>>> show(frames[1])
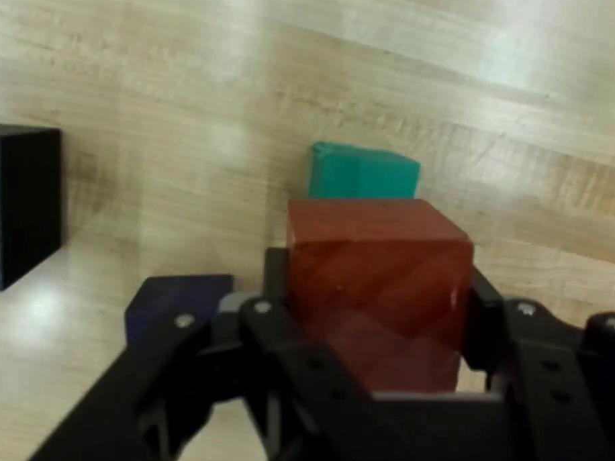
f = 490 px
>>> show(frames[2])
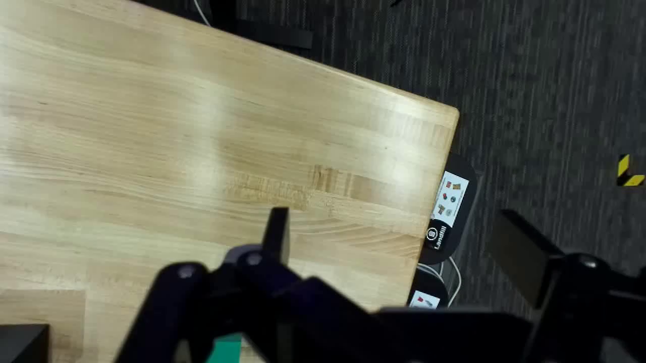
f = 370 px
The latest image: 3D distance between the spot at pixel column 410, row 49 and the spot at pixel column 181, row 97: 1156 mm
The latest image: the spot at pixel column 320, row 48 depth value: 1276 mm
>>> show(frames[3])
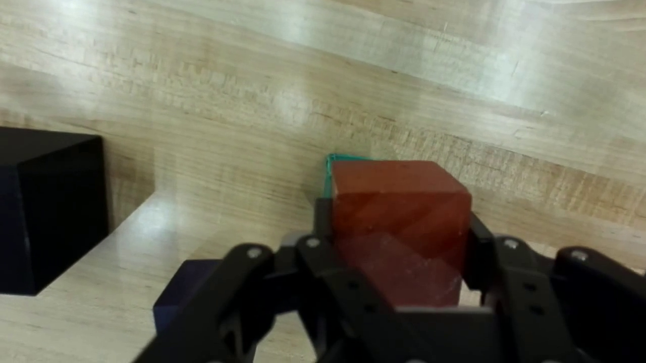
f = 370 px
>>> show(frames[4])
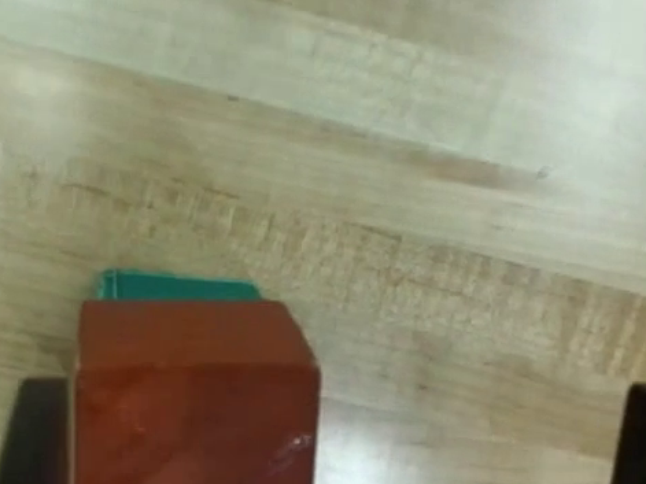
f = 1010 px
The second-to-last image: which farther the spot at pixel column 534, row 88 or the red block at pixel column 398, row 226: The spot at pixel column 534, row 88
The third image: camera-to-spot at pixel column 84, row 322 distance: 264 mm
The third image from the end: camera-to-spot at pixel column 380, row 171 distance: 413 mm
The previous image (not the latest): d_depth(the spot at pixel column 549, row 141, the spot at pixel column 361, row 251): 86 mm
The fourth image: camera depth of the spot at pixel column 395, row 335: 306 mm
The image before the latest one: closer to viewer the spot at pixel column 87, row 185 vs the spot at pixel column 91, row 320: The spot at pixel column 87, row 185
